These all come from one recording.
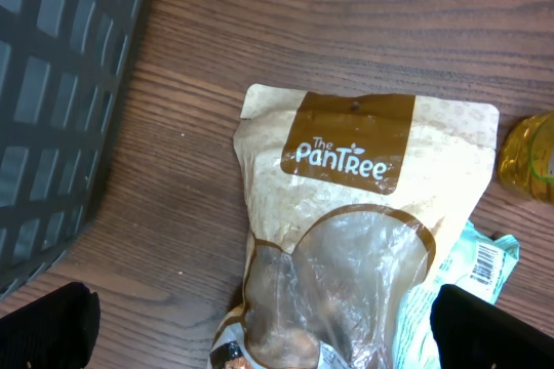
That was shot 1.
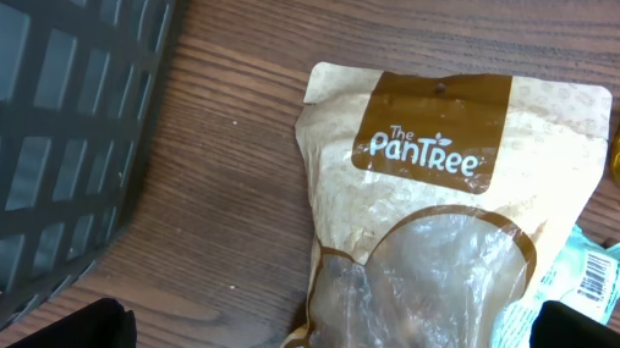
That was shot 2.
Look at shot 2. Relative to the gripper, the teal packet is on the right.
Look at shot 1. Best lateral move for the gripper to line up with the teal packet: right.
